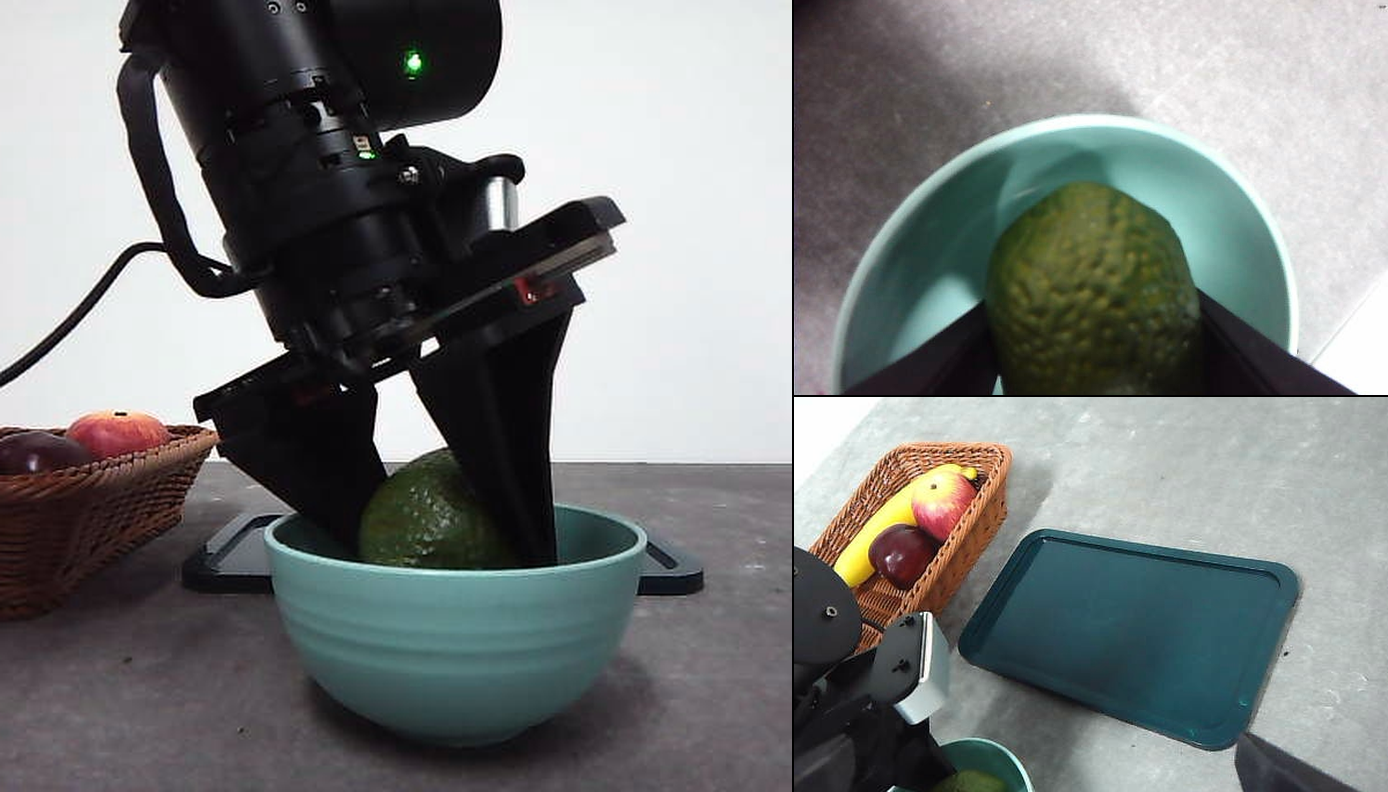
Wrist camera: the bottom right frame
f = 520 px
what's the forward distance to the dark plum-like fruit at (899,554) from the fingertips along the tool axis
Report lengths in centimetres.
The forward offset of the dark plum-like fruit at (899,554) from the gripper's fingertips along the tool axis is 40.1 cm.
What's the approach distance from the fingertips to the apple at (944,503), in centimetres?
The gripper's remaining advance to be level with the apple at (944,503) is 42.7 cm.
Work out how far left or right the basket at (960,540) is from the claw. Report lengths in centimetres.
Measured sideways from the fingers, the position of the basket at (960,540) is 8.0 cm to the left.
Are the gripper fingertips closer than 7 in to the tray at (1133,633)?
Nope.
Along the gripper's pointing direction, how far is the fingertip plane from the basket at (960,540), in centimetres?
The gripper's remaining advance to be level with the basket at (960,540) is 38.7 cm.
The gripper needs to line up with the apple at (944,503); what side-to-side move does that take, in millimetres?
I need to move sideways to line up with the apple at (944,503), and the move is 100 mm to the left.
